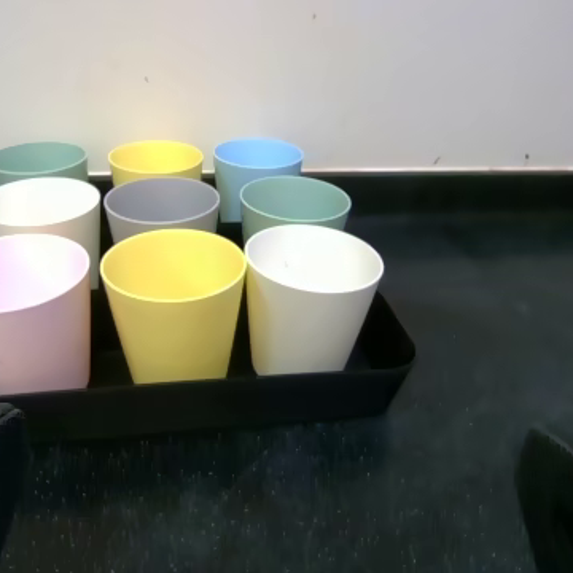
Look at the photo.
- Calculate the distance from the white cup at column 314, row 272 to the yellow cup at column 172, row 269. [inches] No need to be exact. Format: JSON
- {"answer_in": 3}
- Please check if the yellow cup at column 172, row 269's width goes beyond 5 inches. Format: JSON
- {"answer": false}
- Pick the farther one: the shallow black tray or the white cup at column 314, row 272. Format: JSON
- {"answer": "white cup"}
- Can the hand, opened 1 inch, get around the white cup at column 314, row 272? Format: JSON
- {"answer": false}
